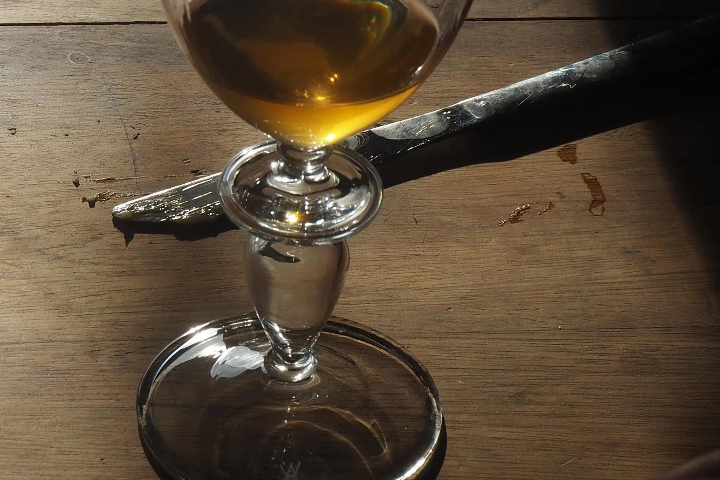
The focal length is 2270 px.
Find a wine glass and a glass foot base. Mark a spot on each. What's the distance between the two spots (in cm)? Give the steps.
Wine glass: at (308, 65), depth: about 44.2 cm
Glass foot base: at (288, 420), depth: about 46.7 cm
Offset across the image: about 7.4 cm
Depth offset = 46.7 - 44.2 = 2.5 cm
Total distance = sqrt(offset across the image^2 + depth offset^2) = sqrt(7.4^2 + 2.5^2) = 7.8 cm
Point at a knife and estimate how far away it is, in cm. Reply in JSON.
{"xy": [515, 111], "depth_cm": 54.4}
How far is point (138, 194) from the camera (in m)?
0.510
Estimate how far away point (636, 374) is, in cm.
48.0
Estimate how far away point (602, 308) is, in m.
0.493
